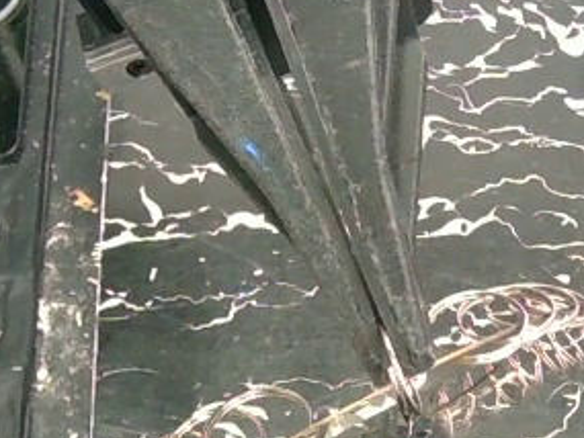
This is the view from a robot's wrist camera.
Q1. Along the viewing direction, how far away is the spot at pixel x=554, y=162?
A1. The camera is 48.7 centimetres from the spot at pixel x=554, y=162.

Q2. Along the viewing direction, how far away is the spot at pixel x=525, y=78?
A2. The camera is 51.1 centimetres from the spot at pixel x=525, y=78.

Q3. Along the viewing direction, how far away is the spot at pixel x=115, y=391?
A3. The camera is 41.0 centimetres from the spot at pixel x=115, y=391.

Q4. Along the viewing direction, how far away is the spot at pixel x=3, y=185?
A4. The camera is 45.8 centimetres from the spot at pixel x=3, y=185.

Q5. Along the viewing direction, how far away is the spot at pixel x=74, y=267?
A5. The camera is 44.7 centimetres from the spot at pixel x=74, y=267.

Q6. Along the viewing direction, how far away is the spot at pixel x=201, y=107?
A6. The camera is 13.5 centimetres from the spot at pixel x=201, y=107.

